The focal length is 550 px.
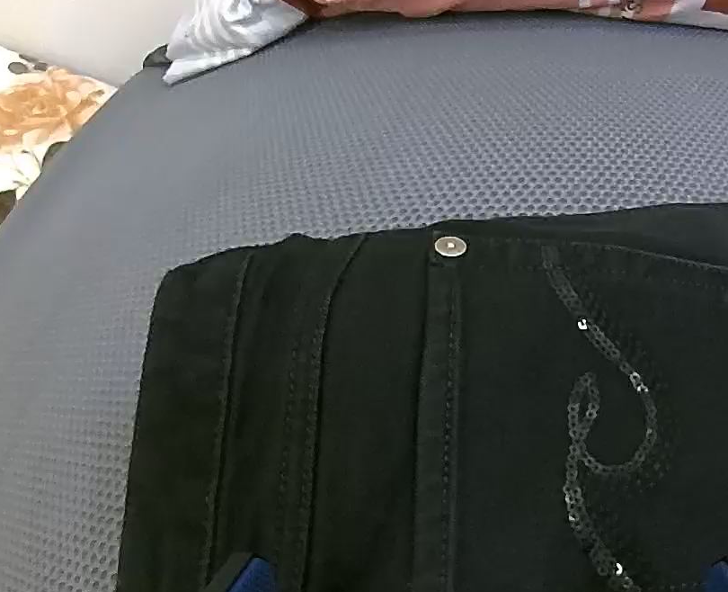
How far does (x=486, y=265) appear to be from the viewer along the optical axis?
16.6cm

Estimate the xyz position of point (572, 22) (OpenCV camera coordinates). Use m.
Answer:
(0.151, -0.227, 0.385)

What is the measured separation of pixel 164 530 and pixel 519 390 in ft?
0.364

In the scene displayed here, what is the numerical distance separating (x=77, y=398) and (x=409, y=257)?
18.8cm

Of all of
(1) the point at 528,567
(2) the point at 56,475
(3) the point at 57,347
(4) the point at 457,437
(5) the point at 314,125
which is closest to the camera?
(1) the point at 528,567

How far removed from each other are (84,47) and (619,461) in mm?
828

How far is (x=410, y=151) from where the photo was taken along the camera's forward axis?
30.0cm

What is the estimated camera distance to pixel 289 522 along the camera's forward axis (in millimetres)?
138

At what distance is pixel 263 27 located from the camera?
481 mm

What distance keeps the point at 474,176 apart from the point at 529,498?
0.590 feet

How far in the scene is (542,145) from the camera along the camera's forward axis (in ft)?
0.905

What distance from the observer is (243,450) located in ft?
0.498

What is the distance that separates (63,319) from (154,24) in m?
0.509

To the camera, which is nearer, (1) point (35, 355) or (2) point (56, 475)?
(2) point (56, 475)

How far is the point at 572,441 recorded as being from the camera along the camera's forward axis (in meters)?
0.135

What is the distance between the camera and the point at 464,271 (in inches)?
6.56

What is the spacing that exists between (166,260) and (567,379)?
0.764ft

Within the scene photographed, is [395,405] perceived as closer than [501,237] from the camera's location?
Yes

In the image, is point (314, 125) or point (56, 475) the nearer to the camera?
point (56, 475)

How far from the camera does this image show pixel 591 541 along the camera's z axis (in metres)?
0.120

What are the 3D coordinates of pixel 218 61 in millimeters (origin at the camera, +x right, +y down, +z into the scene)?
(-149, -230, 496)

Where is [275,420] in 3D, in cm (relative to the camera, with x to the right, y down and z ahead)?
(-2.6, 3.4, 15.4)

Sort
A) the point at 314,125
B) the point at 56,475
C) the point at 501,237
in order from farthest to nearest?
the point at 314,125 > the point at 56,475 > the point at 501,237
